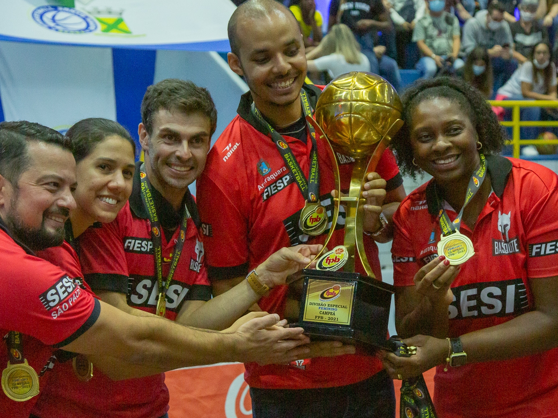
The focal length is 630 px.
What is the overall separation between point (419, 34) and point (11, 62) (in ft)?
20.8

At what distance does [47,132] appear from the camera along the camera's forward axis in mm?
2253

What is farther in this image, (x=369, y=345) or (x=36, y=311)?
(x=369, y=345)

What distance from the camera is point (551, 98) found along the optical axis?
10.0m

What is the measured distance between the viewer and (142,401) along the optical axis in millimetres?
2645

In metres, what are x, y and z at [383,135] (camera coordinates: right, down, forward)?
(0.42, -0.29, 2.53)

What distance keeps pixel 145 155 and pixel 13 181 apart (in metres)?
0.69

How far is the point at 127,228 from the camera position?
2603 mm

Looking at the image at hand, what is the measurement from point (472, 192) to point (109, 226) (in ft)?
4.78

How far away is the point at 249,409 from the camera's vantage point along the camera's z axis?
4.46 metres

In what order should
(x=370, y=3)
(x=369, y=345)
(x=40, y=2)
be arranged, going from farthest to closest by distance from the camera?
(x=370, y=3) → (x=40, y=2) → (x=369, y=345)

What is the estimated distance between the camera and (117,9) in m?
7.96

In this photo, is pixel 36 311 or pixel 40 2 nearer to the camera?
pixel 36 311

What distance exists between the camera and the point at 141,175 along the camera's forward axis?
8.91 ft

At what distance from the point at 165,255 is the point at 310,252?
0.63 metres

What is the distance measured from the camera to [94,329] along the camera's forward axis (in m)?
2.15

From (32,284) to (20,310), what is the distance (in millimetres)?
95

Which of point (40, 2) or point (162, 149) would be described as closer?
point (162, 149)

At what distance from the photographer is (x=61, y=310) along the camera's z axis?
6.74 feet

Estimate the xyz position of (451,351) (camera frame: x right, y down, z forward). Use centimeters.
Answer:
(65, 54, 241)

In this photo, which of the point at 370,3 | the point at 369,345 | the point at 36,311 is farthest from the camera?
the point at 370,3

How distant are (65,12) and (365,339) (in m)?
6.74

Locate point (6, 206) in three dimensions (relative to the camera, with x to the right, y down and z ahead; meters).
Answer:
(-0.97, -0.01, 2.20)
